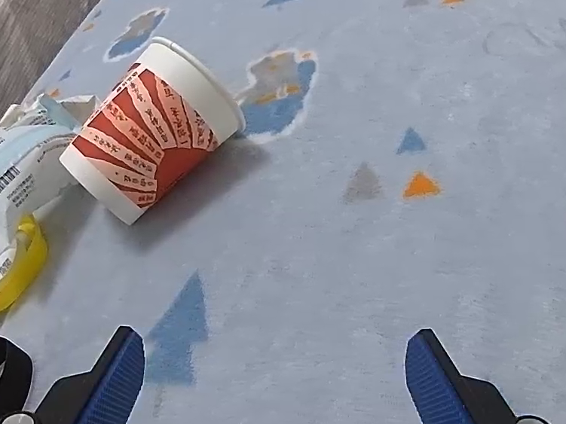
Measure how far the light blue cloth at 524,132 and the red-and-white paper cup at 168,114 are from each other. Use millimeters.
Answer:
172 millimeters
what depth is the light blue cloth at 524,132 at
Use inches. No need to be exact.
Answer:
8 inches
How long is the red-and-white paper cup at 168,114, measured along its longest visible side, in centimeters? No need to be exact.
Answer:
8 centimeters
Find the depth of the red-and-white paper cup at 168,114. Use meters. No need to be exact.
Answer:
0.21 meters
